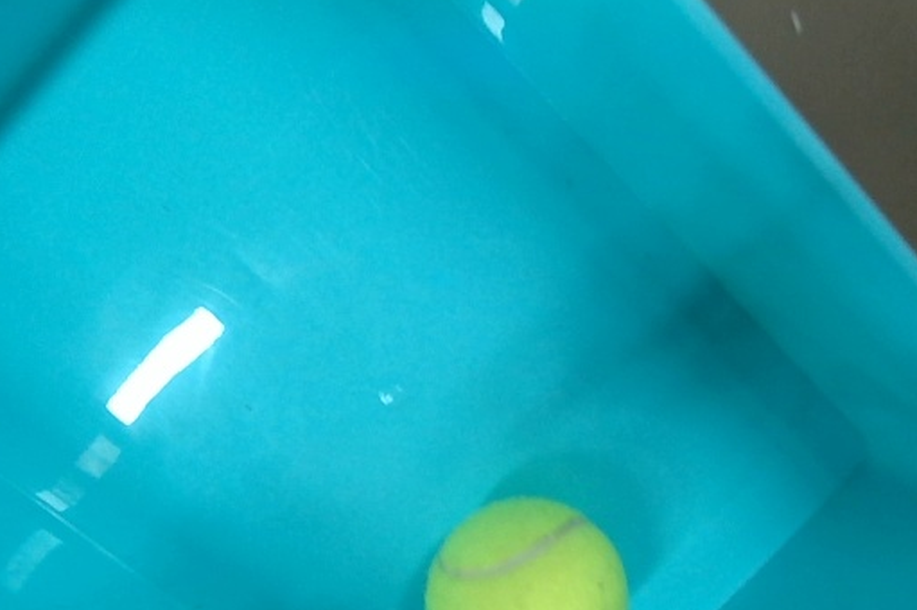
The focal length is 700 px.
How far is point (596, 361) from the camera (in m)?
0.25
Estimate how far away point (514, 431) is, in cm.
24.9
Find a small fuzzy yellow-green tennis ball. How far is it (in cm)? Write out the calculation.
Pixel: (526, 594)
Endpoints: (426, 603), (627, 603)
Size in the image = 627 − 426 = 201 px
Real size ≈ 6.7 cm
Depth = focal length × real size ÷ size in the image = 700 × 6.7 ÷ 201 = 23.3 cm
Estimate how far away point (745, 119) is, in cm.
15.1
